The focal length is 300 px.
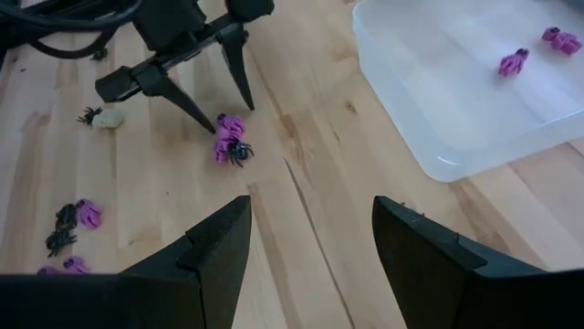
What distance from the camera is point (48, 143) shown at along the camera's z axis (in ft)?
1.180

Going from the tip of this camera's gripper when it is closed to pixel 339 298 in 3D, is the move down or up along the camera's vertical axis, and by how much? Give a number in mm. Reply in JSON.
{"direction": "down", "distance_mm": 83}

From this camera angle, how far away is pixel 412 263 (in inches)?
3.16

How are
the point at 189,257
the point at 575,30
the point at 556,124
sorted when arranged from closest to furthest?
the point at 189,257 < the point at 556,124 < the point at 575,30

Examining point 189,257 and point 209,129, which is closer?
point 189,257

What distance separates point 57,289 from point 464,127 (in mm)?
310

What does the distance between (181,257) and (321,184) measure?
0.217m

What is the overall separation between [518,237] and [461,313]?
0.212 meters

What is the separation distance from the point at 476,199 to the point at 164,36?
0.293 m

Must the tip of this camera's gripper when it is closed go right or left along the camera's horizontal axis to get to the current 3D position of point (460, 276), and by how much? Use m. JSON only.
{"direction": "right", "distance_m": 0.026}

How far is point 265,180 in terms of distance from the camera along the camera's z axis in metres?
0.284

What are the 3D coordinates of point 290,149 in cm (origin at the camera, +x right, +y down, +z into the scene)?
(0.2, -1.4, 29.6)

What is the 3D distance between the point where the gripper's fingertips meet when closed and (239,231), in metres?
0.034

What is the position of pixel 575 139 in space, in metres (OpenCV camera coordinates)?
(0.245, -0.020, 0.252)

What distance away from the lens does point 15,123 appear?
0.390m

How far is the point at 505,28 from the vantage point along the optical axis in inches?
12.83

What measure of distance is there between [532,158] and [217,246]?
0.290 meters

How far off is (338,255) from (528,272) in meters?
0.185

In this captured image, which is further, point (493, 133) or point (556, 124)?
point (493, 133)

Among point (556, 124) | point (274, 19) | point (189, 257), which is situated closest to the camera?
point (189, 257)

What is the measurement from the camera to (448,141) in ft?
0.886

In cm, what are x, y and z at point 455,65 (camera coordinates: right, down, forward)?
(17.8, -10.4, 31.3)

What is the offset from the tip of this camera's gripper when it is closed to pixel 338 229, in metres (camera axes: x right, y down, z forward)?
(0.031, 0.037, 0.140)

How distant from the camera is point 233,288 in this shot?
83 mm

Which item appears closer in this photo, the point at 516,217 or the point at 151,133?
the point at 516,217

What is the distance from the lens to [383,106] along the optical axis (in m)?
0.302

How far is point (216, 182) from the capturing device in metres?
0.292
